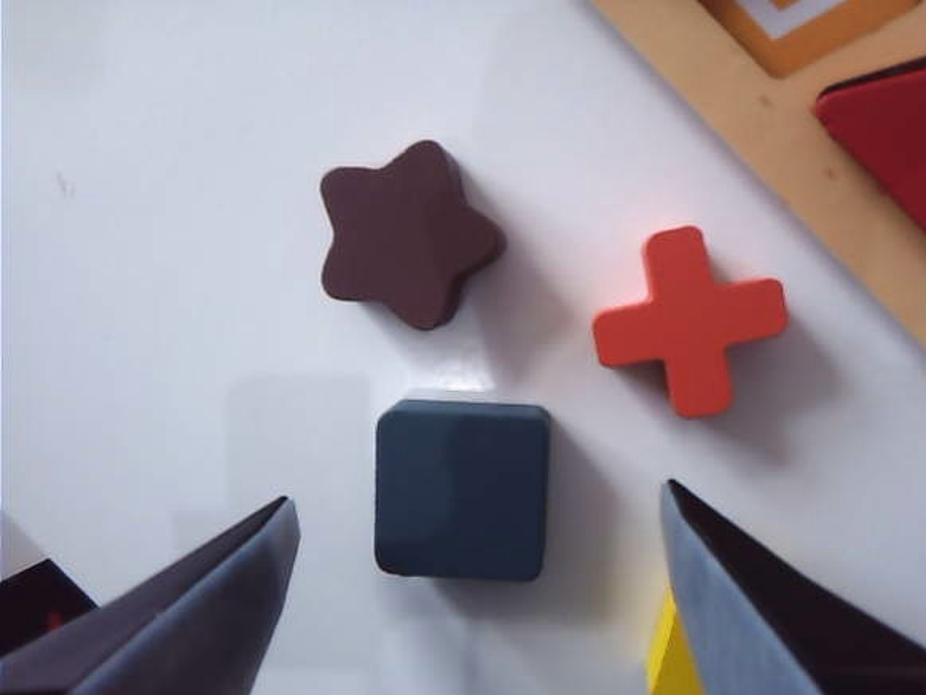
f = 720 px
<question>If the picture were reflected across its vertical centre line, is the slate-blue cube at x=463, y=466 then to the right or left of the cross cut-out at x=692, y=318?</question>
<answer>Right</answer>
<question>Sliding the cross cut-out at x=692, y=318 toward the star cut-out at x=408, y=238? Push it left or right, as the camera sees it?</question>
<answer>Left</answer>
